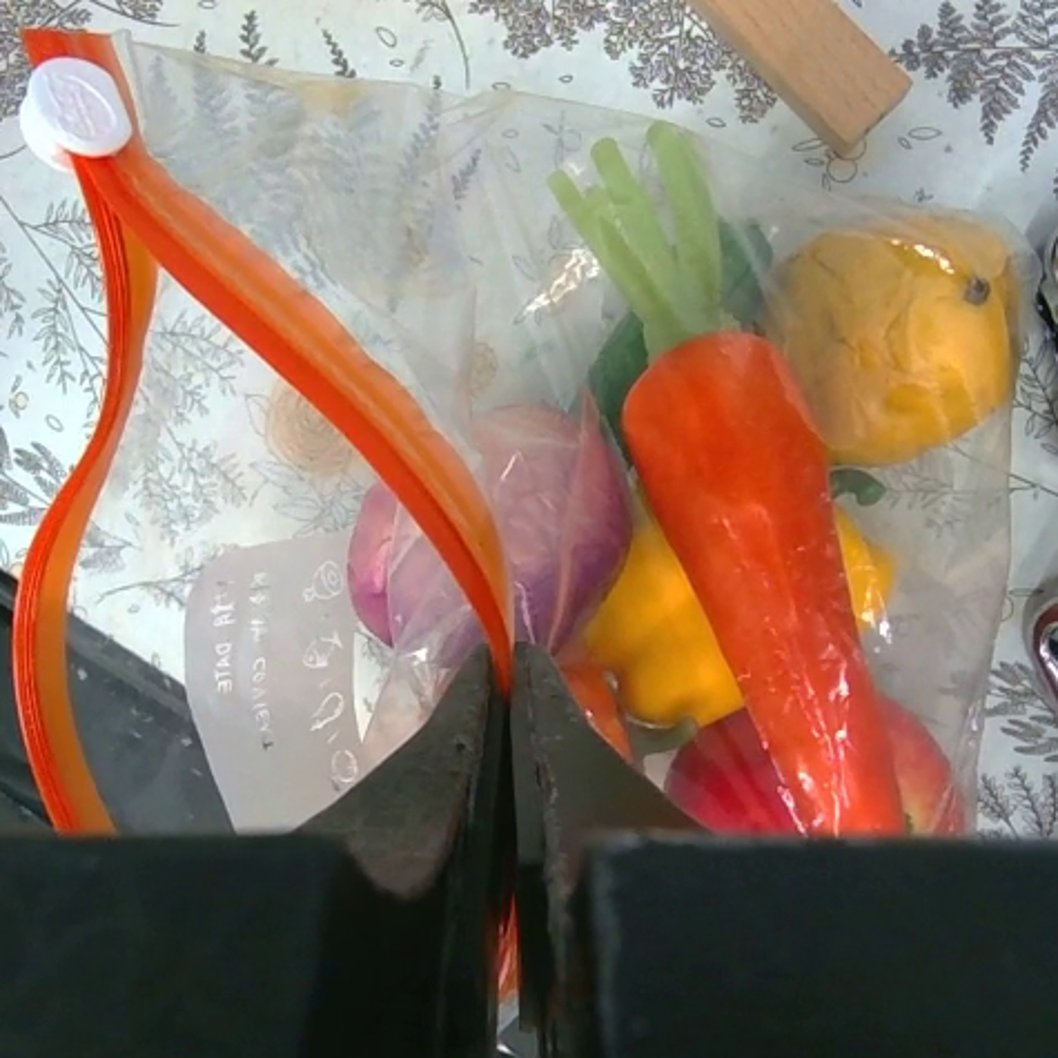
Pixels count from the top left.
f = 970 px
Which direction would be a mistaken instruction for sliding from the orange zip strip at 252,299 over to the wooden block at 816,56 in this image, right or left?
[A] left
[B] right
A
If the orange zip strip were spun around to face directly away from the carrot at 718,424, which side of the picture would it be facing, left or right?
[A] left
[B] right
A
